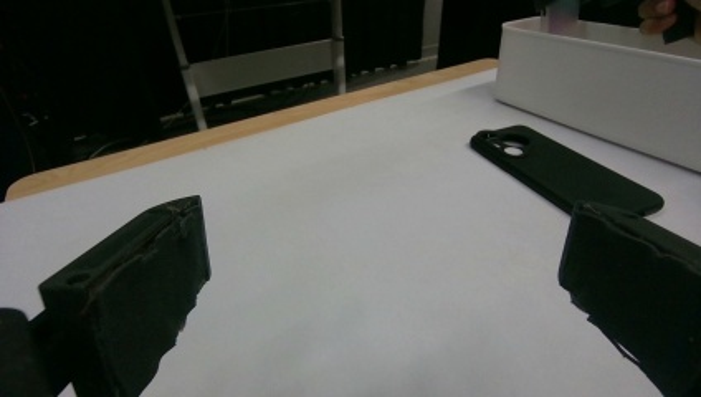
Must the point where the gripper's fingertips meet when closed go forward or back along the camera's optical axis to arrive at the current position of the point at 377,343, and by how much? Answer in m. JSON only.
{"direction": "forward", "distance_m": 0.092}

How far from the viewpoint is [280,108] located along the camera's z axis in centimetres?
211.0

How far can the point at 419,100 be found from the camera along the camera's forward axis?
1.638ft

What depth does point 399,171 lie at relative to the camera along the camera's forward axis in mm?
354

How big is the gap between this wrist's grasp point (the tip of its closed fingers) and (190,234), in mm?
56

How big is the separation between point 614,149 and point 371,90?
0.353m

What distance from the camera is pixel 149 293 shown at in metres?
0.068

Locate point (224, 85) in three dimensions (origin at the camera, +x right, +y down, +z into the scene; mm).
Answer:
(-592, -534, 1676)

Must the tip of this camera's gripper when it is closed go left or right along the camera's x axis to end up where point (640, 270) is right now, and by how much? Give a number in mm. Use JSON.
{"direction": "right", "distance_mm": 47}

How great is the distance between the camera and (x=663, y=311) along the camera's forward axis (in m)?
0.066

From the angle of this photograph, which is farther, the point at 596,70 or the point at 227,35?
the point at 227,35

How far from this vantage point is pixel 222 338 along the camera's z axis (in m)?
0.212

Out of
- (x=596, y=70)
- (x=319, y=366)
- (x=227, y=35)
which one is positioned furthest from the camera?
(x=227, y=35)

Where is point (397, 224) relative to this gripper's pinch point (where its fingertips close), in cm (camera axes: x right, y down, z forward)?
(2.8, 1.3, 17.6)

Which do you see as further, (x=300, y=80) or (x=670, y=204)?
(x=300, y=80)

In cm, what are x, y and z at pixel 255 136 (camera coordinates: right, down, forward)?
(-11.2, -7.4, 42.3)

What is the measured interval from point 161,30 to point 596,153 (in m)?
1.725

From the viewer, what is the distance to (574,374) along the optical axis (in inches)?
7.37

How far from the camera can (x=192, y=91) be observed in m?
1.572

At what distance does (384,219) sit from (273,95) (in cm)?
209.8

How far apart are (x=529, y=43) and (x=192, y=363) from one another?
45.5cm

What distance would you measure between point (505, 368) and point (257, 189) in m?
0.244

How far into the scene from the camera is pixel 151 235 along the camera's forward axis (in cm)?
7.0

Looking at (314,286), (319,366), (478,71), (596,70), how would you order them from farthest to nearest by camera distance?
(478,71)
(596,70)
(314,286)
(319,366)

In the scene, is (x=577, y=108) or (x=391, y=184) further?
(x=577, y=108)

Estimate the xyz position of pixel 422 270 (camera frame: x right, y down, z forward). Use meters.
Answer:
(0.050, 0.049, 0.249)

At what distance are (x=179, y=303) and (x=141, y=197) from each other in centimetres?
29.8
